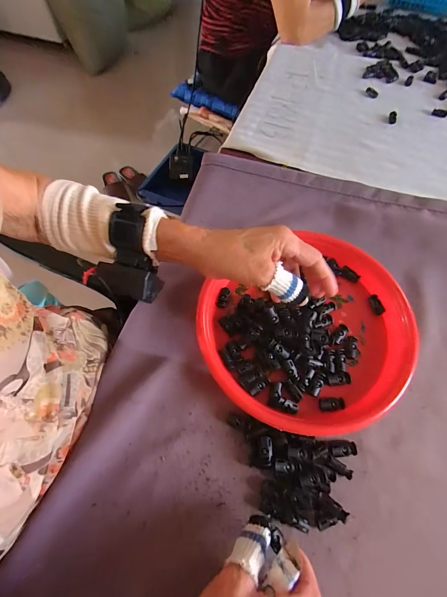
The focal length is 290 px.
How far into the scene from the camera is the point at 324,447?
30.1 cm

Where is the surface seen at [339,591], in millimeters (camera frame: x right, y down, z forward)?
(104, 263, 259)

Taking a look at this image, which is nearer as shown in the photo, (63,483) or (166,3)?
(63,483)

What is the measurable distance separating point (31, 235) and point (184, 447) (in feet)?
0.936

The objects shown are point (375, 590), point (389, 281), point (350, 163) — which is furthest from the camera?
point (350, 163)

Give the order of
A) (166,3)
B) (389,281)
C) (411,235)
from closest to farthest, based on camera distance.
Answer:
(389,281), (411,235), (166,3)

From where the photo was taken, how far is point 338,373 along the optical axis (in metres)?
0.335

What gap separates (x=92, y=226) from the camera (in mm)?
292

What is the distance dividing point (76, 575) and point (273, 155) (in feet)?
2.036

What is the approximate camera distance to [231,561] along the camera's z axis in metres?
0.225

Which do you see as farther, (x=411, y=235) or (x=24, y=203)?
(x=411, y=235)

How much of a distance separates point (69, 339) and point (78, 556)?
0.211 m

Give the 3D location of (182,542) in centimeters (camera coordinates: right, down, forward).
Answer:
(-4.0, 23.5, 27.7)

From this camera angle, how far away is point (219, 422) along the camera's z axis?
1.071 feet

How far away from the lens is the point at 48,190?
11.68 inches

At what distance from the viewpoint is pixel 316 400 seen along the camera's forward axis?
330 mm

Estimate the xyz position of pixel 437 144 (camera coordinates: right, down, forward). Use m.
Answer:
(0.394, -0.283, 0.530)

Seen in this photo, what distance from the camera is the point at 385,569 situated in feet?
0.873

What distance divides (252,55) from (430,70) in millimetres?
495

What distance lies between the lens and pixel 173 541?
0.279 meters

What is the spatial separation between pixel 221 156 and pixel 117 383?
0.420 metres

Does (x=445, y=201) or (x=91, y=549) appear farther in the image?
(x=445, y=201)

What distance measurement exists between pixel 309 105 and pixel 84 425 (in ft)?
2.276
